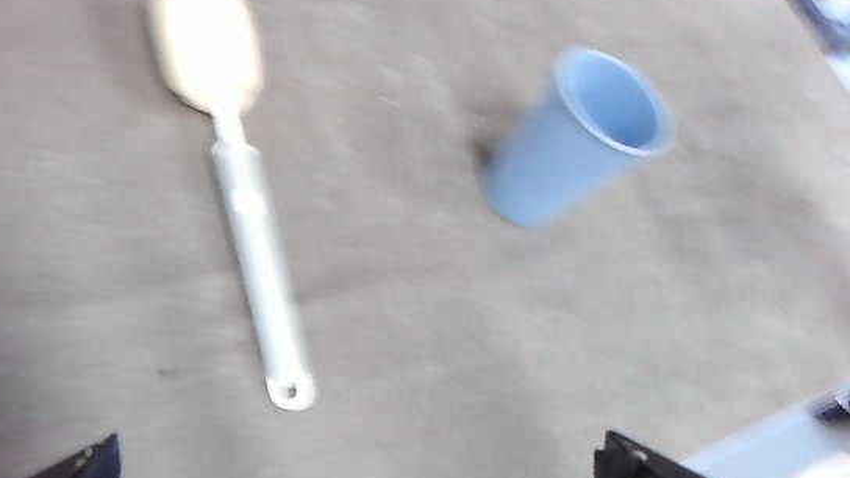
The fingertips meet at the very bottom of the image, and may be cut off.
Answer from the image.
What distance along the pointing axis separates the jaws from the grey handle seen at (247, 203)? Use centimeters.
28.8 centimeters
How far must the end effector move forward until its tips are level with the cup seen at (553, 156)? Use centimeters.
34.4 centimeters
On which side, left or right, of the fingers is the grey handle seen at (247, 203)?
Left
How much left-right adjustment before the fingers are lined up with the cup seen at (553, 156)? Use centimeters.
12.2 centimeters to the right
